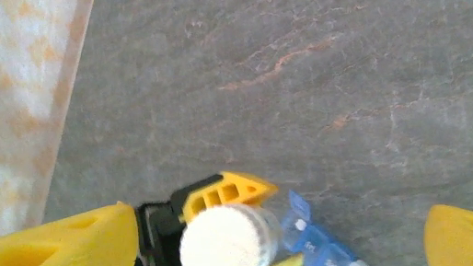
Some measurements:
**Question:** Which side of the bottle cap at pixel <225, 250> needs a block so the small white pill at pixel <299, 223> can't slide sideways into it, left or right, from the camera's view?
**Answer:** right

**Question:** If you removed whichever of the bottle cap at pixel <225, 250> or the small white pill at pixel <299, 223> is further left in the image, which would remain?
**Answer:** the small white pill

